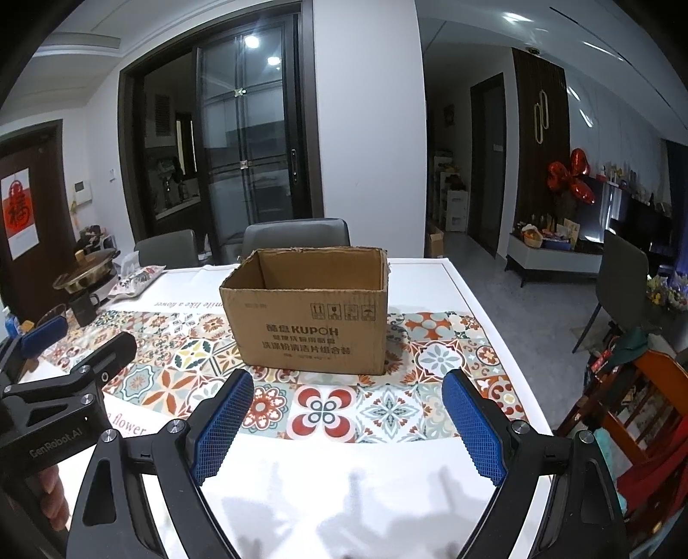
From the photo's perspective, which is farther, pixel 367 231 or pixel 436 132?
pixel 436 132

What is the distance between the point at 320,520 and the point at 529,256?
2365 mm

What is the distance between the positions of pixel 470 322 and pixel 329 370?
11.55 inches

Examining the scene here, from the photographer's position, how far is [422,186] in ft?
4.494

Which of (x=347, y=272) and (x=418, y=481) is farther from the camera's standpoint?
(x=347, y=272)

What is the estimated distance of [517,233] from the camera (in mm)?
2058

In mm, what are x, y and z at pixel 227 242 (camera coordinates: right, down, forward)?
(-860, -384, 1724)

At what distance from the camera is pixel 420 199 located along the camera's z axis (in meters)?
1.408

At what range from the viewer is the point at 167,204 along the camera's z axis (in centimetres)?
242.5

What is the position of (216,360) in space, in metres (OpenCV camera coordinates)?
(-0.239, 0.117, 0.429)

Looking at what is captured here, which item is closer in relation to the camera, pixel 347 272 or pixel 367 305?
pixel 367 305

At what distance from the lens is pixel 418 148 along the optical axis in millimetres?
1262

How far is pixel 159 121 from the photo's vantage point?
178.8 centimetres

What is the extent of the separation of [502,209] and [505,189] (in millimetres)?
230

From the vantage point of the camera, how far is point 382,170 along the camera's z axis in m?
1.336

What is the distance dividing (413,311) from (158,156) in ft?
10.373

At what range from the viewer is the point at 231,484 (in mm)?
235

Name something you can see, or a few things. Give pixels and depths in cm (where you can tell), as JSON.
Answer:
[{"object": "wooden chair", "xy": [645, 408]}, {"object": "box", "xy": [308, 327], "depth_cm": 34.9}]
